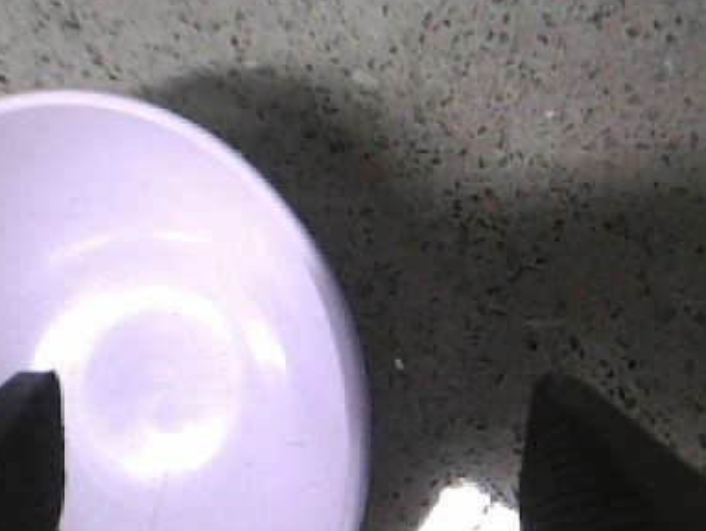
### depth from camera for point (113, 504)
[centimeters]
roughly 22.4 centimeters

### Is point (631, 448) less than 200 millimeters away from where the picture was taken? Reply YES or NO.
YES

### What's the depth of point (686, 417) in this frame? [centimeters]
roughly 19.3 centimeters

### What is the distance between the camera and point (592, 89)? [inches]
roughly 7.9 inches

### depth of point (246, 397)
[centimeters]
roughly 21.6 centimeters

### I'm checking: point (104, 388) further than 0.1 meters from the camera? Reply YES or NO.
YES

